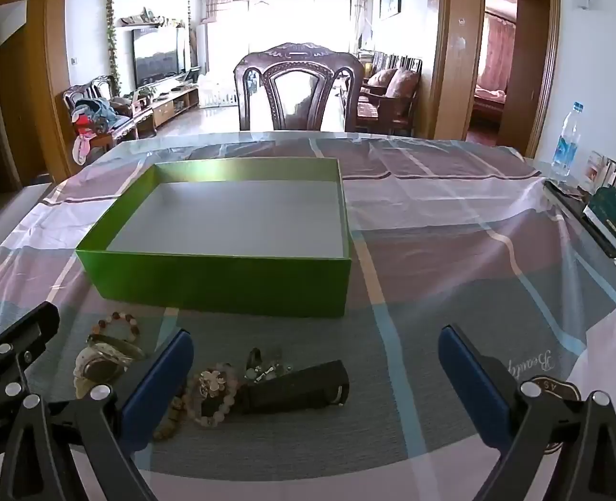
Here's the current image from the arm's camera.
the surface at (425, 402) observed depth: 202 mm
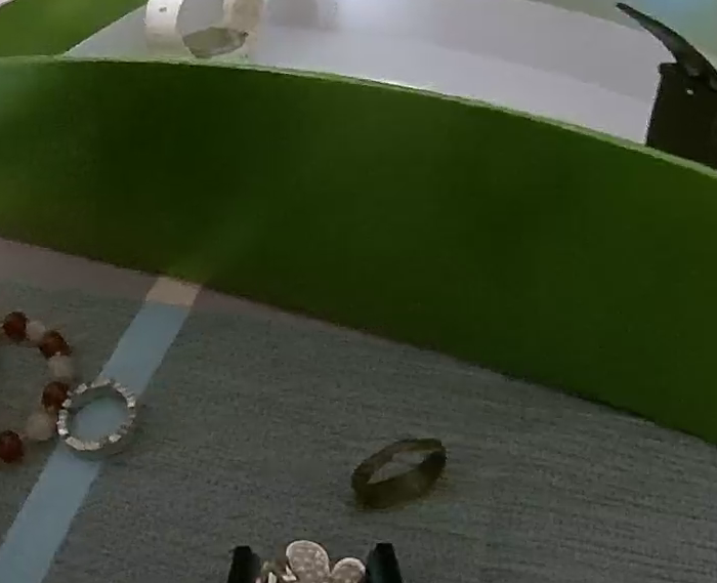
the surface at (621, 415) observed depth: 155 mm
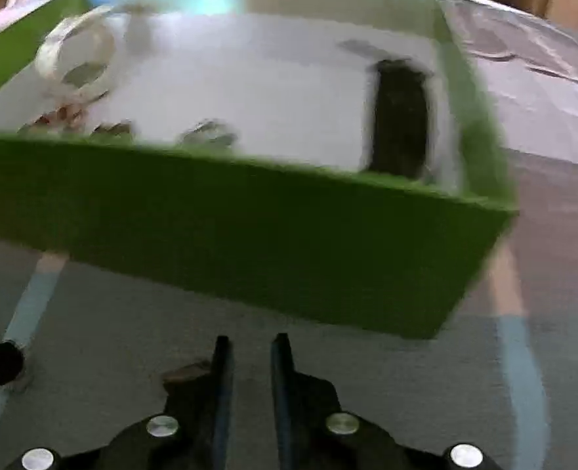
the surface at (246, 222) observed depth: 136 mm
